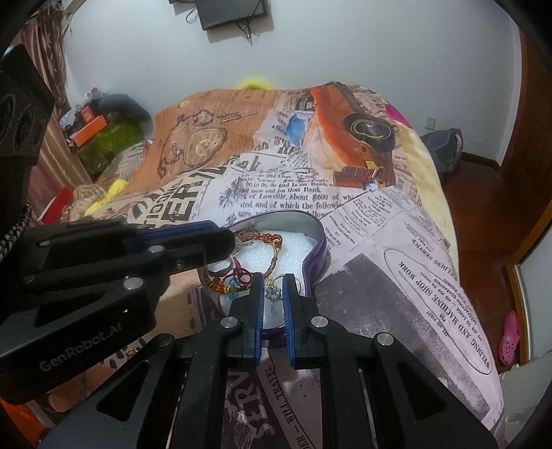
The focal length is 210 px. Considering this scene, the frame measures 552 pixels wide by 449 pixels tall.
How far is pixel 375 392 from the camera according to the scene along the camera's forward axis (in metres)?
0.046

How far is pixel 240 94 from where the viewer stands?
2.066 ft

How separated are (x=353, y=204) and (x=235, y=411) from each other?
20.2cm

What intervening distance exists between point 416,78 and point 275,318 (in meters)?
1.523

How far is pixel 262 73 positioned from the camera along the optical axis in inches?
41.84

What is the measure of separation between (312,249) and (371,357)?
3.58 inches

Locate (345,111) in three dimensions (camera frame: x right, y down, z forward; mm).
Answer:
(216, -327, 500)

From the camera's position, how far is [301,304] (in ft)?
0.295

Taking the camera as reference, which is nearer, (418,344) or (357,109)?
(418,344)

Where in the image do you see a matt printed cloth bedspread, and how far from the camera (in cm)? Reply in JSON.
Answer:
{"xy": [396, 249], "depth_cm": 15.2}

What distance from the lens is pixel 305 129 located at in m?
0.480

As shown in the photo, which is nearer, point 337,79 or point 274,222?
point 274,222

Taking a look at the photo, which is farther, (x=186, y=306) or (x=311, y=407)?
(x=186, y=306)

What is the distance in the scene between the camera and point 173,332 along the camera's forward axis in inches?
5.73

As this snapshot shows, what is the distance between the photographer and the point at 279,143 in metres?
0.388

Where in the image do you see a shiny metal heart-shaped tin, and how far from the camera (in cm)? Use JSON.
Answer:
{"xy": [318, 241], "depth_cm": 14.6}

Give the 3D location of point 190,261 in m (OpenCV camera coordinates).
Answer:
(-0.036, 0.015, 0.093)

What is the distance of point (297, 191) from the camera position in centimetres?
22.0

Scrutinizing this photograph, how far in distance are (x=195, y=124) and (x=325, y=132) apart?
35.5 centimetres
